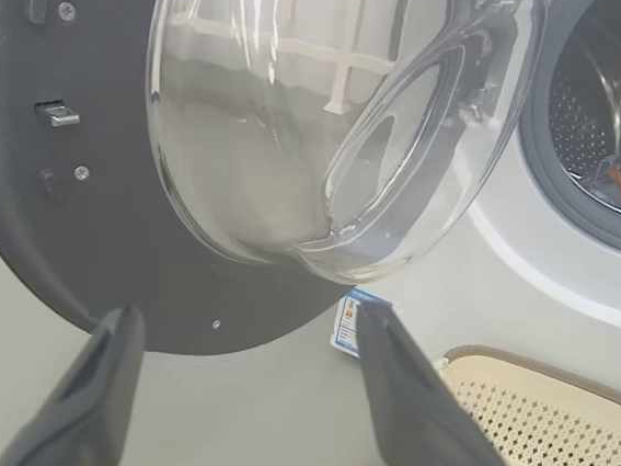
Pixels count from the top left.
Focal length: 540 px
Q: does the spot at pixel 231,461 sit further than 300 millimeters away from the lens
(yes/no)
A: Yes.
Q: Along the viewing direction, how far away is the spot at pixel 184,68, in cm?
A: 26.2 centimeters.
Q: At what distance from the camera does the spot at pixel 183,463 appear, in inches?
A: 22.6 inches.
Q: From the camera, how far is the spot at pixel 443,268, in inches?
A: 26.6 inches.
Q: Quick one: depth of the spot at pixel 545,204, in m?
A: 0.578 meters.
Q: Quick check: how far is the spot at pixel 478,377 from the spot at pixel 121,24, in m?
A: 0.560 meters.
